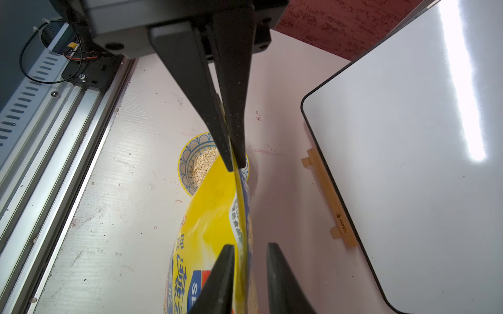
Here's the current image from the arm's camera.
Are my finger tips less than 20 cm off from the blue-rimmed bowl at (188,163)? no
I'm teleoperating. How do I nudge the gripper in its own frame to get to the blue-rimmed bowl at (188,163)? left by 10.9 cm, down by 6.5 cm and forward by 20.8 cm
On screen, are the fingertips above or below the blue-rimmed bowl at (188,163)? below
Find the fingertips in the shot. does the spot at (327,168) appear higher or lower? higher
